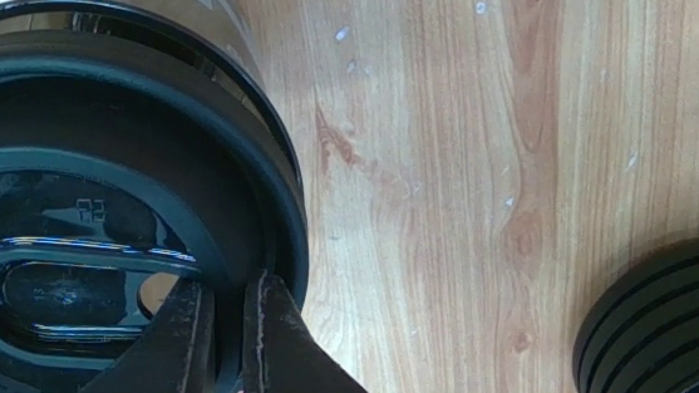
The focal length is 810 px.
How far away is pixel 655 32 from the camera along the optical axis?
9.98 inches

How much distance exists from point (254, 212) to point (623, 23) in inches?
6.07

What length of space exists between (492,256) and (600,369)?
1.95 inches

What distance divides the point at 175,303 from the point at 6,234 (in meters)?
0.04

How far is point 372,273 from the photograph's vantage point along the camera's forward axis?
0.29 metres

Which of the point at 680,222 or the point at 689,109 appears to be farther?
the point at 680,222

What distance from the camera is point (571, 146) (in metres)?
0.27

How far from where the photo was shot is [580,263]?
0.976 feet

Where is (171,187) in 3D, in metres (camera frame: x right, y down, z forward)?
(-0.028, -0.001, 0.125)

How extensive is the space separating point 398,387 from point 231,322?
0.20 meters

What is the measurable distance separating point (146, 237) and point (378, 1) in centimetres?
13.0

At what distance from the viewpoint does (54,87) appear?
127 millimetres

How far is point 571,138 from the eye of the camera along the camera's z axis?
0.27 m

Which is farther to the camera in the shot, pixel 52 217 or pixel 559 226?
pixel 559 226

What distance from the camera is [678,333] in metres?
0.25

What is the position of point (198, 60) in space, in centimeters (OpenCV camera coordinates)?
(-2.7, -2.4, 14.2)

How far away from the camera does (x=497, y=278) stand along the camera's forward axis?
0.30 m

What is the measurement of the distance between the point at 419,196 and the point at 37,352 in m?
0.16

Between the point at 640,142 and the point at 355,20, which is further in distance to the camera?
the point at 640,142

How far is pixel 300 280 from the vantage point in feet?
0.49

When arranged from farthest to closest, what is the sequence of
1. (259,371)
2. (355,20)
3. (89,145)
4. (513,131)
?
(513,131)
(355,20)
(89,145)
(259,371)

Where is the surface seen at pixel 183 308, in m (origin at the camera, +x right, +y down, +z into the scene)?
(-0.025, 0.017, 0.118)

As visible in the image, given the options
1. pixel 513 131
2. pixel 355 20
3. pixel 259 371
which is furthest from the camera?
pixel 513 131
